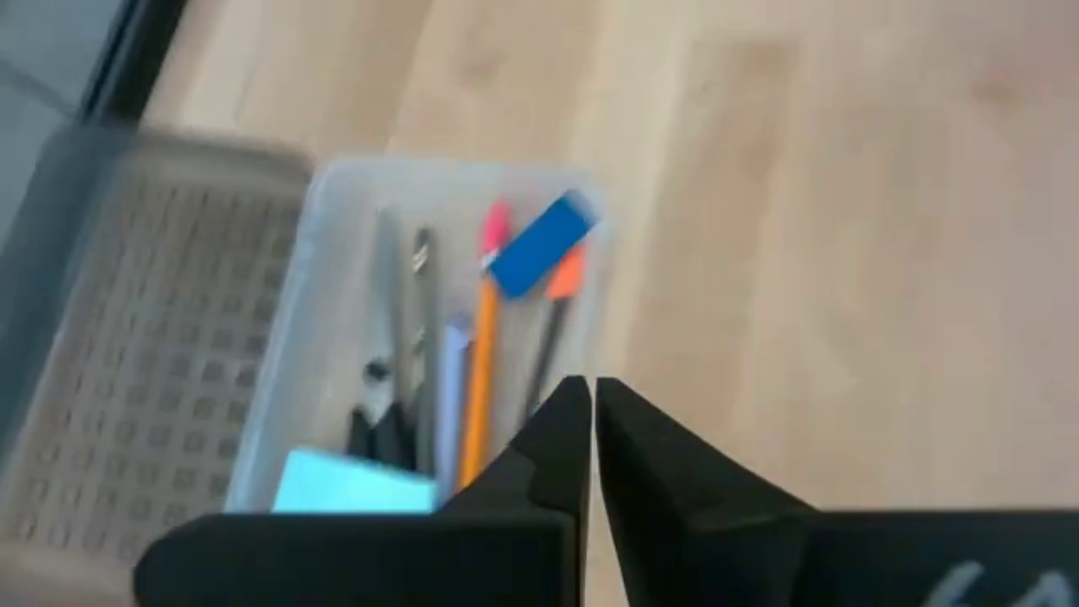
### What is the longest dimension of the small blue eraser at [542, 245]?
close to 5.1 cm

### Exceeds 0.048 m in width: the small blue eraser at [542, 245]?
Nope.

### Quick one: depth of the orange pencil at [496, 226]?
24.6 cm, roughly.

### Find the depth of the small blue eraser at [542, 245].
Its depth is about 23.3 cm.

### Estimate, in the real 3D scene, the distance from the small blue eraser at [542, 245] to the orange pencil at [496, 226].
Around 2.6 cm, point to point.

